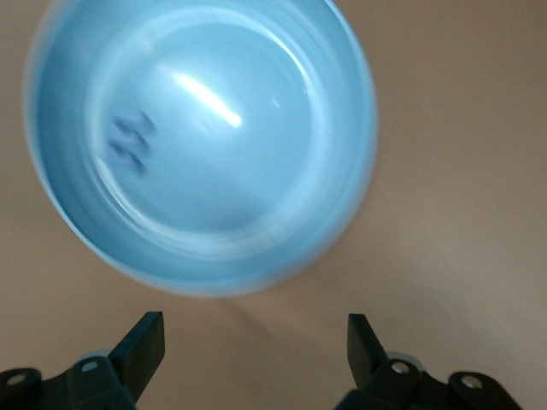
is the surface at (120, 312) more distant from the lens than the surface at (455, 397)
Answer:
Yes
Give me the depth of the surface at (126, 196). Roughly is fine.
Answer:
214 millimetres
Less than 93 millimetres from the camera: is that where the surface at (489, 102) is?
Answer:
No
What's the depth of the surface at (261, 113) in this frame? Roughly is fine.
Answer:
208 millimetres
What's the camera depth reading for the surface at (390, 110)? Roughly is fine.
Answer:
211 millimetres
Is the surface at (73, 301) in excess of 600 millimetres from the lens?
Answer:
No
